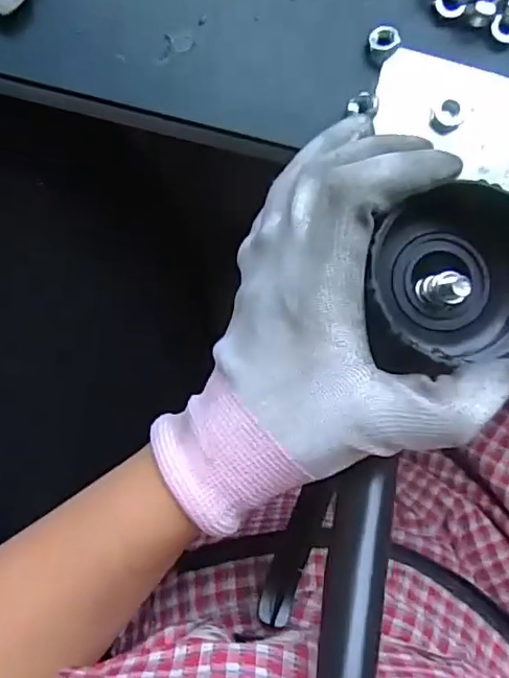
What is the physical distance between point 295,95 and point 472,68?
79mm

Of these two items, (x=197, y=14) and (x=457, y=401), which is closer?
(x=457, y=401)

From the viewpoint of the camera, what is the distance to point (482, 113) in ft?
0.848

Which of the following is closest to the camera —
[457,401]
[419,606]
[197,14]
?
[457,401]

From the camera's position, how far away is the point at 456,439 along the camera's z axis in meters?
0.201

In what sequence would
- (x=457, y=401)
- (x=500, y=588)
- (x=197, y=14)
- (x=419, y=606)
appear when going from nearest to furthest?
(x=457, y=401)
(x=197, y=14)
(x=419, y=606)
(x=500, y=588)

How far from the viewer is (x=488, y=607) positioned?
0.330 metres

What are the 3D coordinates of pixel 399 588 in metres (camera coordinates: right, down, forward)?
(0.074, 0.127, 0.315)

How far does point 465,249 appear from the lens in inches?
8.93

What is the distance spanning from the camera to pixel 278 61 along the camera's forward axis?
263 millimetres

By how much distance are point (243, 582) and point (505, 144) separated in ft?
0.812

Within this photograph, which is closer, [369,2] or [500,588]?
[369,2]

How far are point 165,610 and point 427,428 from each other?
191 mm

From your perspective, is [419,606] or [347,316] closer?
[347,316]

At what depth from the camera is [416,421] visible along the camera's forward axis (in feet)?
0.671

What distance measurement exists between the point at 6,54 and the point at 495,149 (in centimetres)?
22.0

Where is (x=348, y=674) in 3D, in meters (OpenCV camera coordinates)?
(0.029, 0.103, 0.191)

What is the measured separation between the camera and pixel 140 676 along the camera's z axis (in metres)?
0.212

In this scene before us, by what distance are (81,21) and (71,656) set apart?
0.903 ft

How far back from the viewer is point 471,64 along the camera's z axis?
26.5 centimetres

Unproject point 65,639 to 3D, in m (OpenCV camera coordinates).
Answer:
(-0.080, 0.127, 0.255)

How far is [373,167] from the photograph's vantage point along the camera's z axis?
195 mm

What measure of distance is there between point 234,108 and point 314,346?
125mm
